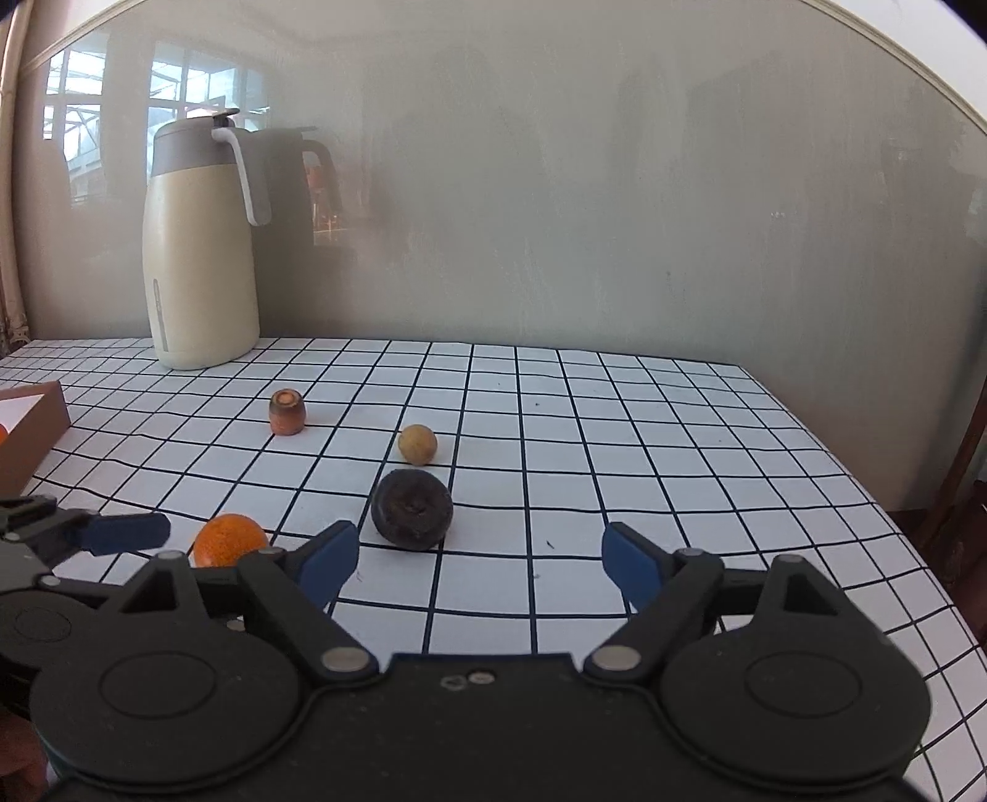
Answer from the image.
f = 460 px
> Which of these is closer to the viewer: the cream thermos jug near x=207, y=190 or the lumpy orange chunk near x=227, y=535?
the lumpy orange chunk
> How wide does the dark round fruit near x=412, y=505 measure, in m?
approximately 0.042 meters
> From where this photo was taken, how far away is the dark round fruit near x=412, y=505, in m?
approximately 0.230 meters
